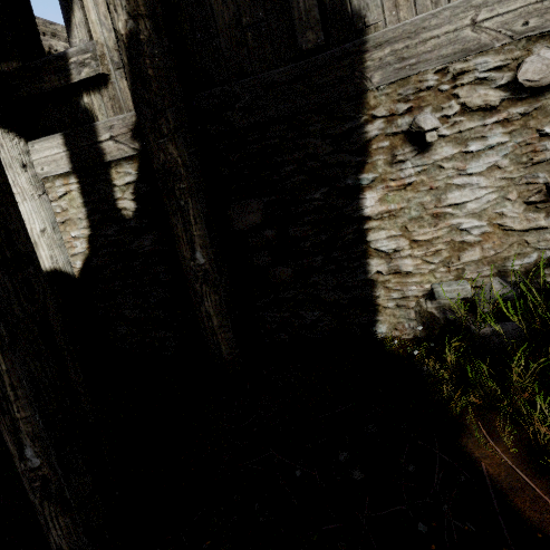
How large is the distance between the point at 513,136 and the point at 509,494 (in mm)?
2601

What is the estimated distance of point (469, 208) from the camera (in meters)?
3.13

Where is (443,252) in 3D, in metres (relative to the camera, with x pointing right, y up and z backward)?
(1.58, 0.22, -3.30)

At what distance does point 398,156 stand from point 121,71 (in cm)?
293

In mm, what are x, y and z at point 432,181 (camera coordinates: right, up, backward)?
(1420, 853, -3145)

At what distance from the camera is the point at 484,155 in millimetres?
2968

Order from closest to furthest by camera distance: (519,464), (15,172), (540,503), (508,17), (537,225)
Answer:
(540,503)
(519,464)
(508,17)
(537,225)
(15,172)

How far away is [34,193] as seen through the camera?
13.4 ft

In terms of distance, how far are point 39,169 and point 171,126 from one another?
1.93 metres

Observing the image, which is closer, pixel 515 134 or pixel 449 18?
pixel 449 18

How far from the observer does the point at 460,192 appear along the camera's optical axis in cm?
311

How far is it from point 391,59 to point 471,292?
2.16 metres

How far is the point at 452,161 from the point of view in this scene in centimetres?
305

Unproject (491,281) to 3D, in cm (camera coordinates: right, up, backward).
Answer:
(189, -5, -309)

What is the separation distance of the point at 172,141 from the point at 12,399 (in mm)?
2407

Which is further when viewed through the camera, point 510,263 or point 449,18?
point 510,263

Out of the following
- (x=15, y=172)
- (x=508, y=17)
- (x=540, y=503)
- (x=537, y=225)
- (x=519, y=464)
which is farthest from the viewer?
(x=15, y=172)

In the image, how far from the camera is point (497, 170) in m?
2.97

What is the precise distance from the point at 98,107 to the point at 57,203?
1268 mm

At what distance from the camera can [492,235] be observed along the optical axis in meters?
3.14

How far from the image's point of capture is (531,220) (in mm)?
3011

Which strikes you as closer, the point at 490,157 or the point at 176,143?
the point at 490,157

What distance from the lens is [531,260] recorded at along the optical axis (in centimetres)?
311
